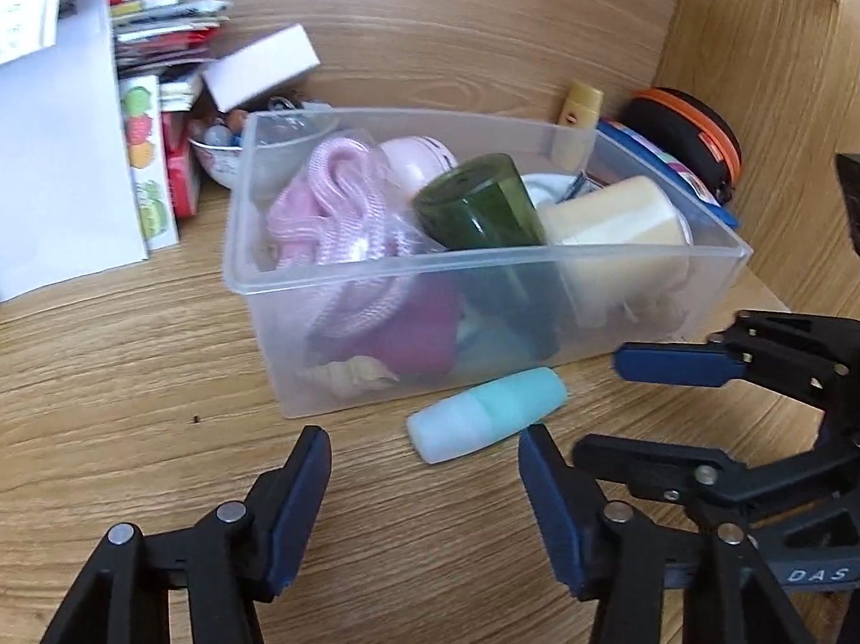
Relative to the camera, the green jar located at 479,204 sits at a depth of 131 mm.
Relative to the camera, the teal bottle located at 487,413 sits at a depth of 150 mm.
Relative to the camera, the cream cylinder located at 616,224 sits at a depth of 158 mm.
